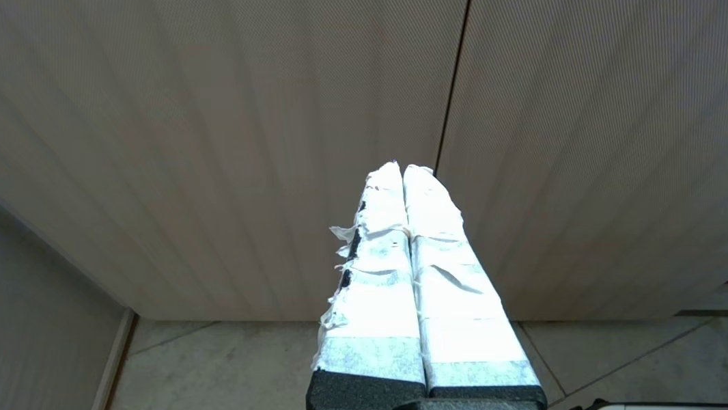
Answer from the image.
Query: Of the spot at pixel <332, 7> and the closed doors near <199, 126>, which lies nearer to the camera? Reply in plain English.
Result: The closer one is the spot at pixel <332, 7>.
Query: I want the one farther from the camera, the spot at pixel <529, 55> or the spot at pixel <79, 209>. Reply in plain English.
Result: The spot at pixel <79, 209>.
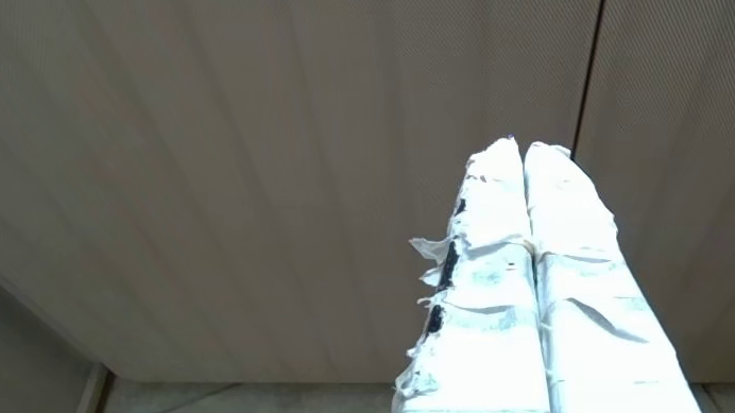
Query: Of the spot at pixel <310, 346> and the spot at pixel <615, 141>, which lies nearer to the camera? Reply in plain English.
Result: The closer one is the spot at pixel <615, 141>.
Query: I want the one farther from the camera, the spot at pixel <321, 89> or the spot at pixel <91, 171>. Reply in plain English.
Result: The spot at pixel <91, 171>.
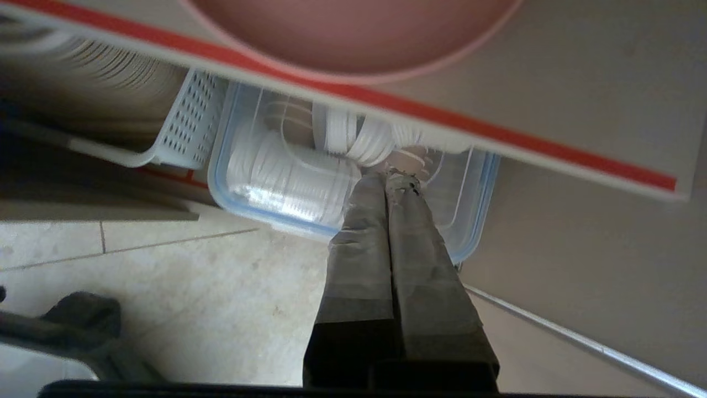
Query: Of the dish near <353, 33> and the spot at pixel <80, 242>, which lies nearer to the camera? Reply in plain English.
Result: The closer one is the dish near <353, 33>.
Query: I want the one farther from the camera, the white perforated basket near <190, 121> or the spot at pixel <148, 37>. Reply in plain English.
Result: The white perforated basket near <190, 121>.
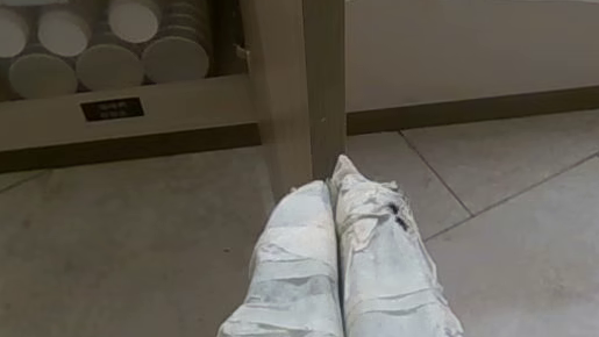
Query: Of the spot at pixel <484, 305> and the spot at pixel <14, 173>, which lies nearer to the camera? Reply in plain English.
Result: The closer one is the spot at pixel <484, 305>.
